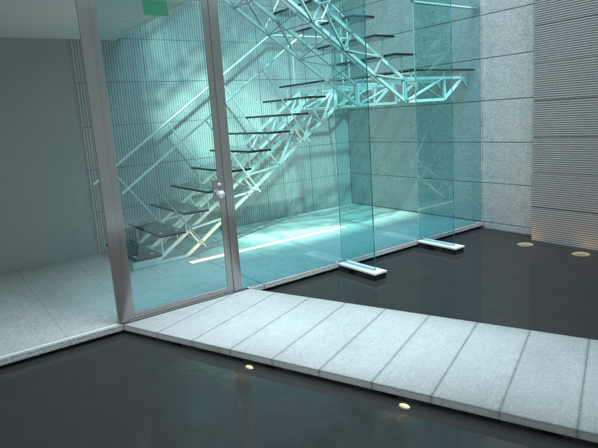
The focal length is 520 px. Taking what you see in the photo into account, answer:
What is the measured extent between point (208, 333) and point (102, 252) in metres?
2.50

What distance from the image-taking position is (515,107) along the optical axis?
4808mm

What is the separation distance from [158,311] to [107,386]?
0.81 metres

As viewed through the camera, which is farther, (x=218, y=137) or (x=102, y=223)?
(x=102, y=223)

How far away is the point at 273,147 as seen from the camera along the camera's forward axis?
12.2 ft

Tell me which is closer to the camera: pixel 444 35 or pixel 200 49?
pixel 200 49

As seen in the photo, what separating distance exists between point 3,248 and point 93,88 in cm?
236

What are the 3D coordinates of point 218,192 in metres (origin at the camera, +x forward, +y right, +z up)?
(3.46, -0.54, 0.09)

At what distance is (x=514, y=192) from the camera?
496 cm

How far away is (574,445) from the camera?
6.19 ft

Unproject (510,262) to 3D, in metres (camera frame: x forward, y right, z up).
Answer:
(4.08, 1.67, -0.45)

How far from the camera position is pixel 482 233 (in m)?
5.07

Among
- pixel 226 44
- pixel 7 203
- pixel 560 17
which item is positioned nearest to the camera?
pixel 226 44

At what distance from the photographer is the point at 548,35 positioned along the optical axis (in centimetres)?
429

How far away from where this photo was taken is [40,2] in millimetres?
3275

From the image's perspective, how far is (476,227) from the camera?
5.21 meters

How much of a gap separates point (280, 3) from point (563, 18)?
2.33 metres

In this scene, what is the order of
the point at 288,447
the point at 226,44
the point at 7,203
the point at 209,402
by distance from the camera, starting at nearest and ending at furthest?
the point at 288,447, the point at 209,402, the point at 226,44, the point at 7,203

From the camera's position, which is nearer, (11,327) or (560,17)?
(11,327)

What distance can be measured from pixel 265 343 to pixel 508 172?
10.8ft

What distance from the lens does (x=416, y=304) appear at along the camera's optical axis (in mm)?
3349

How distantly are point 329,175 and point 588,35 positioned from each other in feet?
7.54

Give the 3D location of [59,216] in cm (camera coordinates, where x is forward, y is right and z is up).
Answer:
(477, -220, -9)
